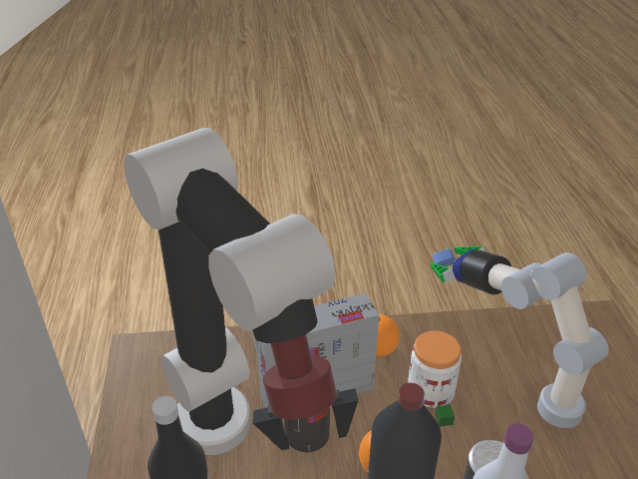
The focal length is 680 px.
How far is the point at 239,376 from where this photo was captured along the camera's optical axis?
104.7cm

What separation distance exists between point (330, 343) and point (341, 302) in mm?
70

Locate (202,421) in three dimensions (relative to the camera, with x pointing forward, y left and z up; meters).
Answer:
(1.088, 0.188, -0.295)

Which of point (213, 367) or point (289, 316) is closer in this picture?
point (289, 316)

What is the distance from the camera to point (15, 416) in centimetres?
111.4

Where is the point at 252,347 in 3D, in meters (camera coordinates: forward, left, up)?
(1.290, 0.127, -0.207)

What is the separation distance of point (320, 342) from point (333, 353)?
4.1 cm

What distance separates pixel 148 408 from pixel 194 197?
558mm

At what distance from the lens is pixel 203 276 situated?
89.3 centimetres

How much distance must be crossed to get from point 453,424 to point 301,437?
0.872 ft

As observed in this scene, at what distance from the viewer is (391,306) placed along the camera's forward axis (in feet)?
7.80

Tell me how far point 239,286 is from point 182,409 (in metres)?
0.51

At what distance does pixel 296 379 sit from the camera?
761 millimetres

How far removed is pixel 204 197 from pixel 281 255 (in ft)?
0.41

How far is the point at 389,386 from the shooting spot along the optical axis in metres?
1.22

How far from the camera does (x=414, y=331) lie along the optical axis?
1326mm

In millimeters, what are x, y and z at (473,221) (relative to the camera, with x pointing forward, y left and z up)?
(2770, -624, 75)

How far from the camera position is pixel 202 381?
100.9 cm

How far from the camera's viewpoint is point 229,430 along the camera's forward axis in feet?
3.61

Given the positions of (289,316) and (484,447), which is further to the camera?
(484,447)
